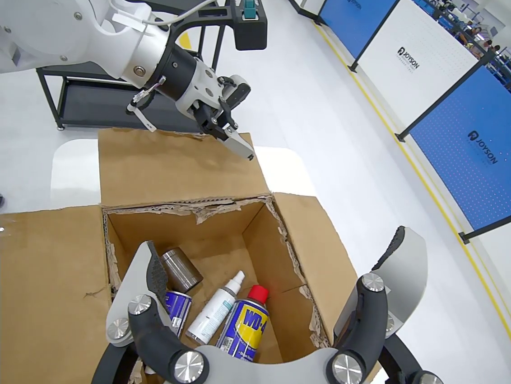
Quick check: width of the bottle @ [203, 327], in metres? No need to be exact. Best guess: 0.04 metres.
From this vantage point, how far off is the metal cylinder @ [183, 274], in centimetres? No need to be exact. Roughly 35 centimetres from the viewpoint.
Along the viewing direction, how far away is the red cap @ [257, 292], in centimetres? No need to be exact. The camera is 39 centimetres from the red cap @ [257, 292].
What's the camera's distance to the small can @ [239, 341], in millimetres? 327 millimetres.
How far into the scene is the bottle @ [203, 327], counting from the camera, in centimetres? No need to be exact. That's 34 centimetres.
